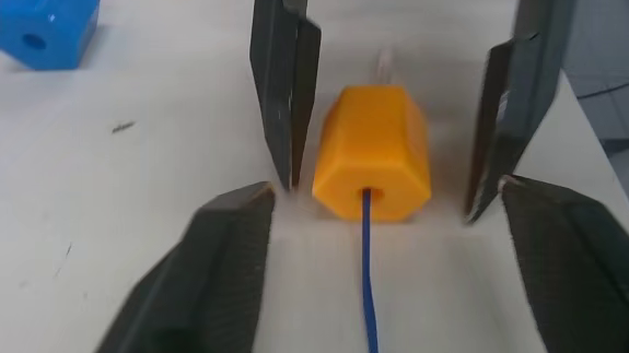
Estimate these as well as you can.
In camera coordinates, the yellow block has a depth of 10.7 cm.
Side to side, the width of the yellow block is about 3.0 cm.
